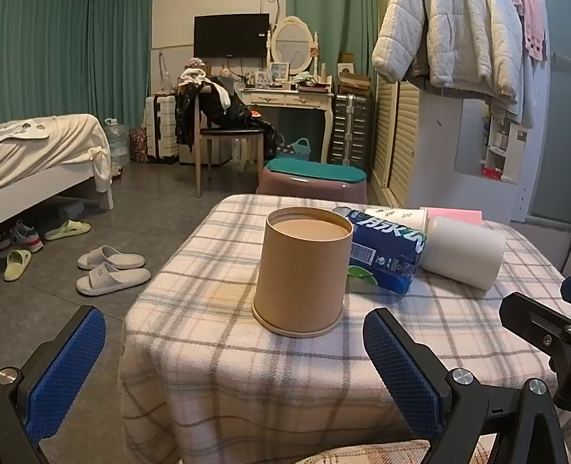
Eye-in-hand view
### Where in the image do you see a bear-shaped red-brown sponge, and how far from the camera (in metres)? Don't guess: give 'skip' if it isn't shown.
skip

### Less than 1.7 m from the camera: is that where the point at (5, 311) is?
yes

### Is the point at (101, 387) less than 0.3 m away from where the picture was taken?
no

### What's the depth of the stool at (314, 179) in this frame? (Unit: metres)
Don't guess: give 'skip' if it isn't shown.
0.897 m

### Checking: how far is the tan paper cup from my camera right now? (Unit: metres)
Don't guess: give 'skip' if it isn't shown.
0.240 m

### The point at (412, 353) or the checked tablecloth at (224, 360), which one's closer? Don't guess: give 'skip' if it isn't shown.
the point at (412, 353)

